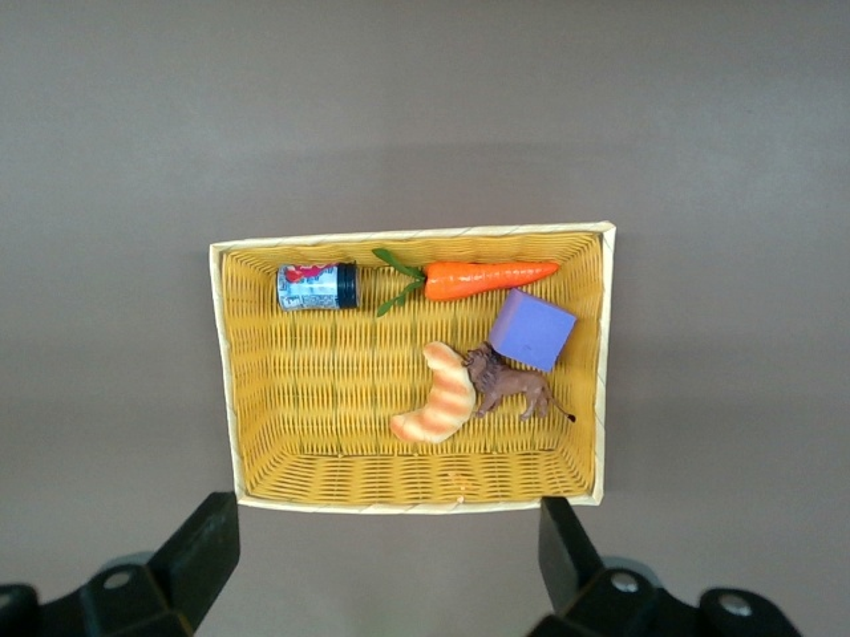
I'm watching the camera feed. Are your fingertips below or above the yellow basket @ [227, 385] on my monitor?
below
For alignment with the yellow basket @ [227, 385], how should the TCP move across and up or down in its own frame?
left 19.1 centimeters, then down 4.9 centimeters
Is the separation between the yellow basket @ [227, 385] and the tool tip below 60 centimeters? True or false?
true
